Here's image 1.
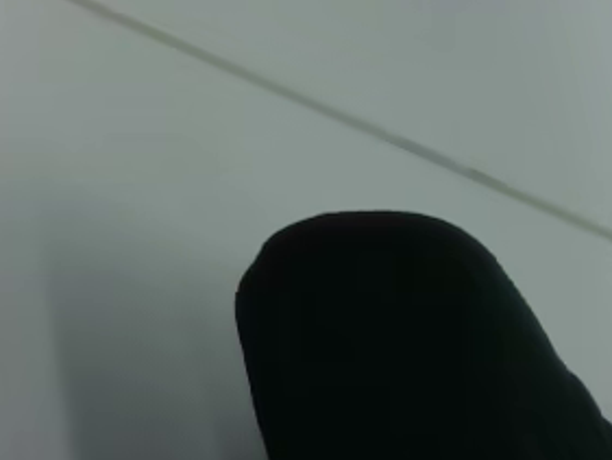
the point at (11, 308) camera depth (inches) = 9.5
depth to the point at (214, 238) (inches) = 11.7
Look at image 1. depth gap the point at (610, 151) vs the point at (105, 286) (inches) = 8.8
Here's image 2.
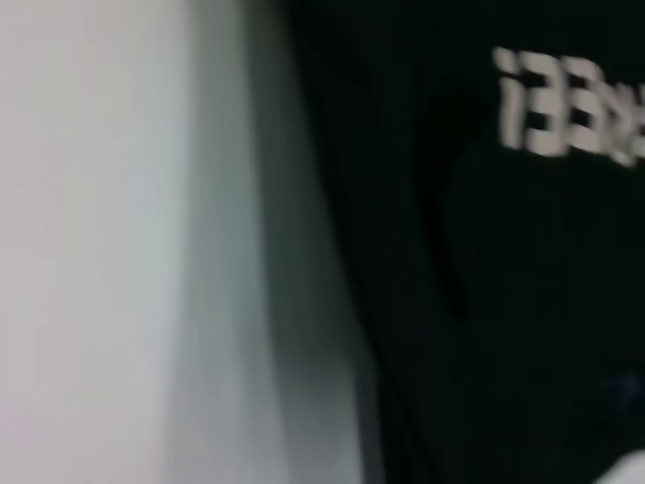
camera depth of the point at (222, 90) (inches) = 8.1
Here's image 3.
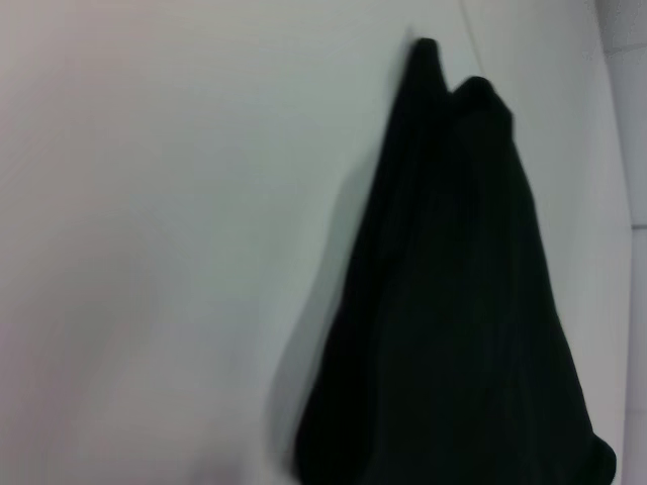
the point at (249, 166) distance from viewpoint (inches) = 7.8
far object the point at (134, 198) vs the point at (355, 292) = point at (355, 292)
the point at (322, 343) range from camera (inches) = 9.1
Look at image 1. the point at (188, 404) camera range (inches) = 10.3
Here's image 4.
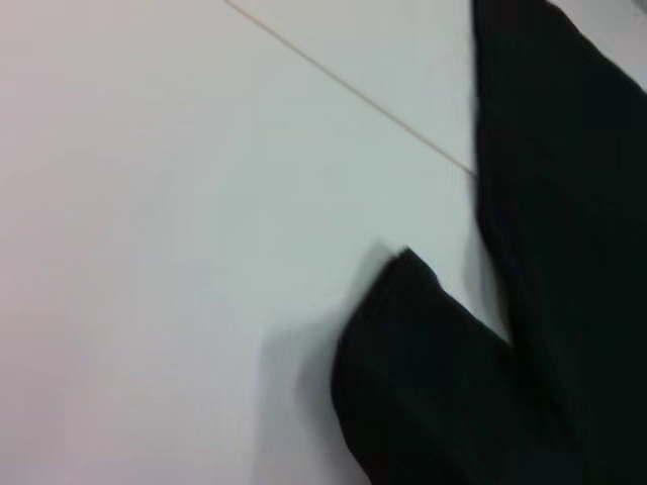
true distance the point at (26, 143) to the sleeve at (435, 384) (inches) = 6.9
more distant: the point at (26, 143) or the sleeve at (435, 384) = sleeve at (435, 384)
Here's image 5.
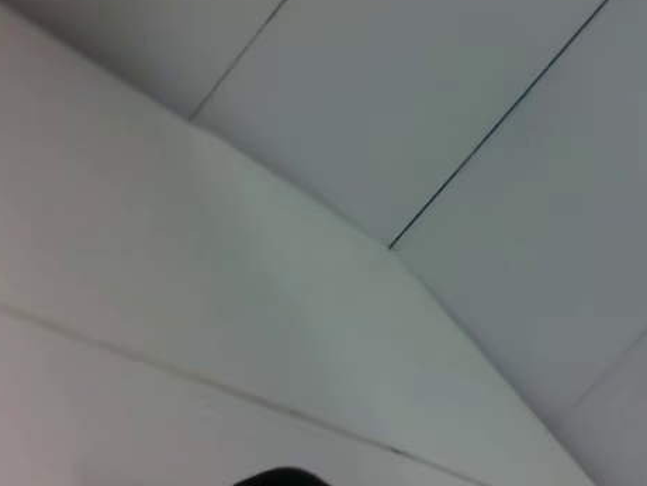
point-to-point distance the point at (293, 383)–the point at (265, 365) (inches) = 0.9
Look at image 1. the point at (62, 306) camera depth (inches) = 9.9
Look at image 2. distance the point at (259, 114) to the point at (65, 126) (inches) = 2.6
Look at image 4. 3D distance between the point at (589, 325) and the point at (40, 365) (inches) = 11.3
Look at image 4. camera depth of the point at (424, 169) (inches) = 13.0
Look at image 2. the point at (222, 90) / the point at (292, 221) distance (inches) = 2.0
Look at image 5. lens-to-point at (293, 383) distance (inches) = 21.9
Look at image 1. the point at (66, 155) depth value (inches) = 10.9
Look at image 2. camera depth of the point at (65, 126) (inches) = 6.8
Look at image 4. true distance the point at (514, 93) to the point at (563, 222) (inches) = 4.1
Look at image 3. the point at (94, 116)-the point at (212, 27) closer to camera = point at (94, 116)
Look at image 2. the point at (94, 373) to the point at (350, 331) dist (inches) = 3.8
